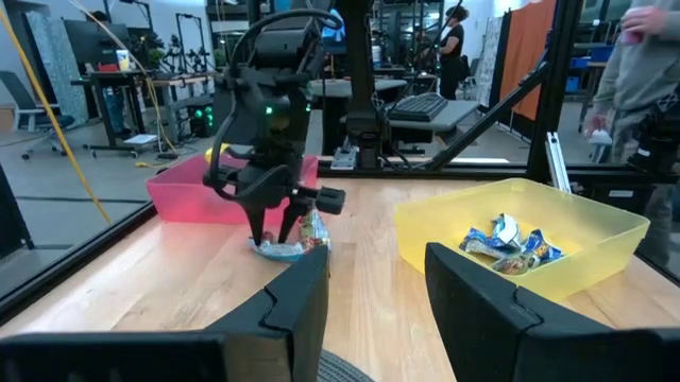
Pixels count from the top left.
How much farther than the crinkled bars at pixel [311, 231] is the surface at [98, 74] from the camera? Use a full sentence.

Depth-wise, the surface at [98, 74] exceeds the crinkled bars at pixel [311, 231] by 116.2 in.

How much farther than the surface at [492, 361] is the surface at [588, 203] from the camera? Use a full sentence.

Depth-wise, the surface at [588, 203] exceeds the surface at [492, 361] by 16.0 in.

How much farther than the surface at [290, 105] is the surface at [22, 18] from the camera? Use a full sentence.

Depth-wise, the surface at [22, 18] exceeds the surface at [290, 105] by 123.6 in.

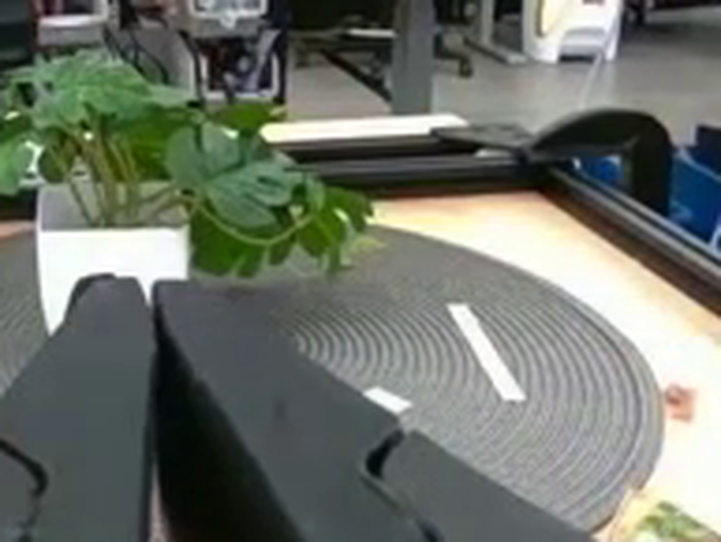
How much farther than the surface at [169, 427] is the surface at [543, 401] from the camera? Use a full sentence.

Depth-wise, the surface at [543, 401] exceeds the surface at [169, 427] by 17.9 in.

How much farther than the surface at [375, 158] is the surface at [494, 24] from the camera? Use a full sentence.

Depth-wise, the surface at [494, 24] exceeds the surface at [375, 158] by 139.7 in.

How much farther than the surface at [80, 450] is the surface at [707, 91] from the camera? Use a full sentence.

Depth-wise, the surface at [707, 91] exceeds the surface at [80, 450] by 150.1 in.

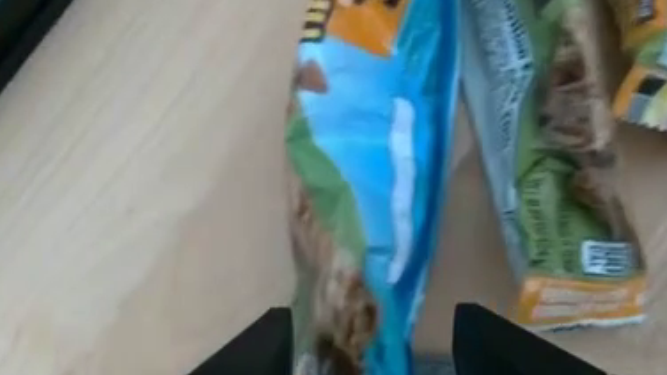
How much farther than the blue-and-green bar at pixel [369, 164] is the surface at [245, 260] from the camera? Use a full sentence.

Depth-wise, the surface at [245, 260] exceeds the blue-and-green bar at pixel [369, 164] by 1.2 in.

